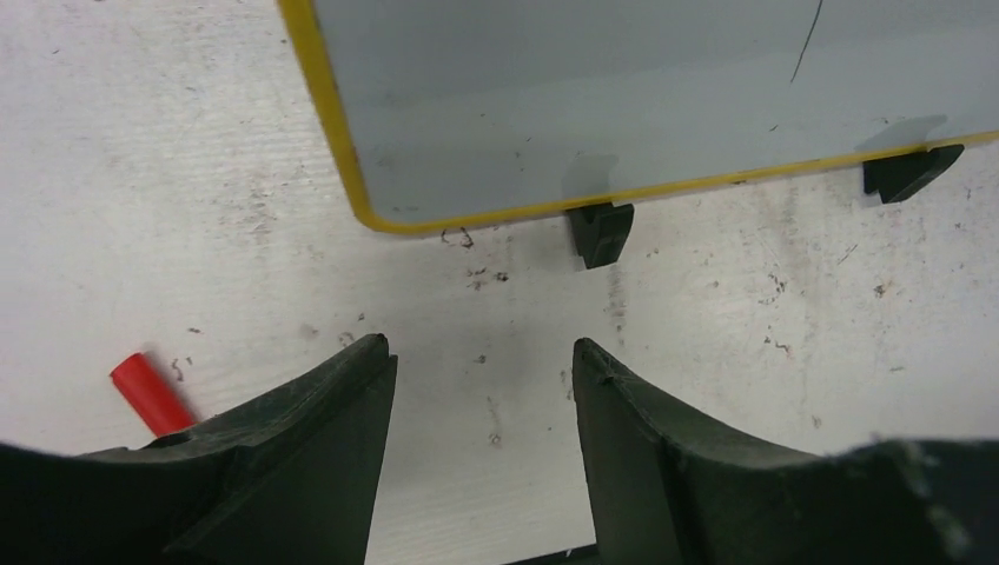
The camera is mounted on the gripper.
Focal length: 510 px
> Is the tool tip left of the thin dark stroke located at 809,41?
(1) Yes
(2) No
(1) Yes
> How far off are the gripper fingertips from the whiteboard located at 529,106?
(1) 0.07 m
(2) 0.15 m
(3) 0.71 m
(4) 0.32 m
(1) 0.07 m
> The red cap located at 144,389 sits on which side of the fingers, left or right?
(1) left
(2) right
(1) left
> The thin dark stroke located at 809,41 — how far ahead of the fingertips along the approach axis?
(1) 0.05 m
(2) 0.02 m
(1) 0.05 m
